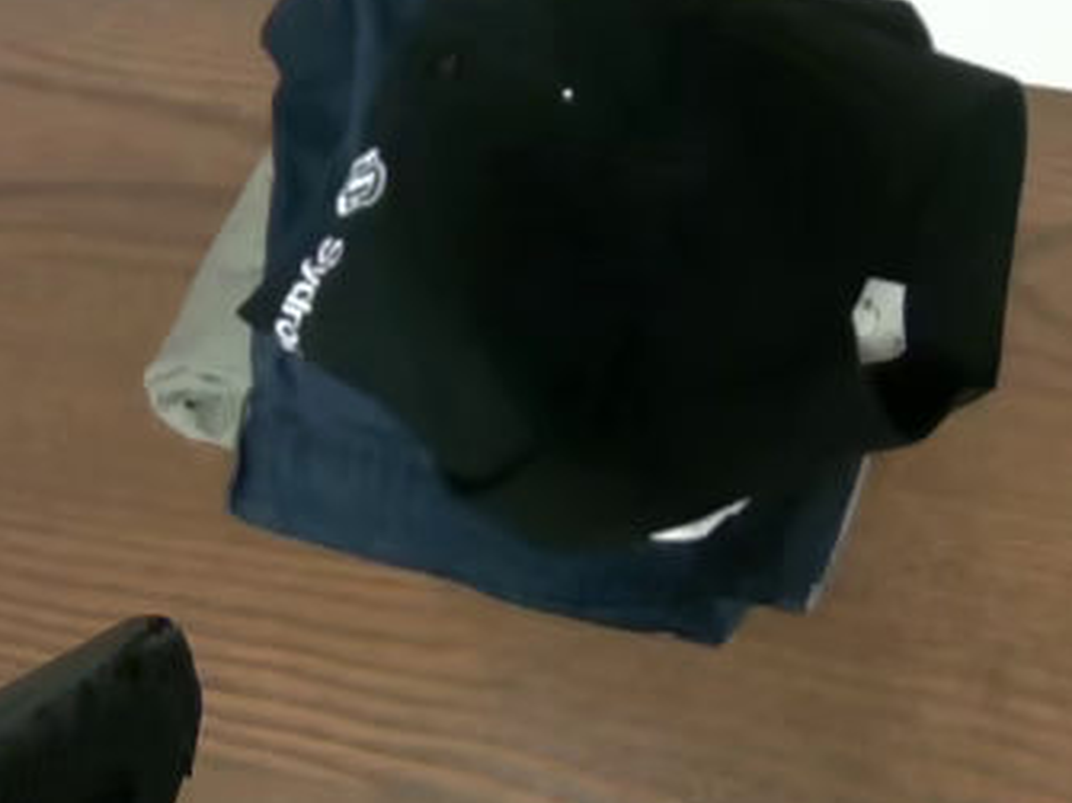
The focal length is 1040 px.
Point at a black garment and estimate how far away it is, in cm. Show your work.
Location: (686, 142)
Endpoints: (384, 79), (952, 406)
Apparent span = √((952 − 384)² + (406 − 79)²) = 655 px
Physical span ≈ 22.3 cm
Depth = focal length × physical span ÷ apparent span = 1040 × 22.3 ÷ 655 = 35.4 cm
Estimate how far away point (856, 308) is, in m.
0.342
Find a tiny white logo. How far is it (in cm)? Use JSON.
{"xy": [366, 174], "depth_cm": 33.7}
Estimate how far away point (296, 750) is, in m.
0.393
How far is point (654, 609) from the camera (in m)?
0.367
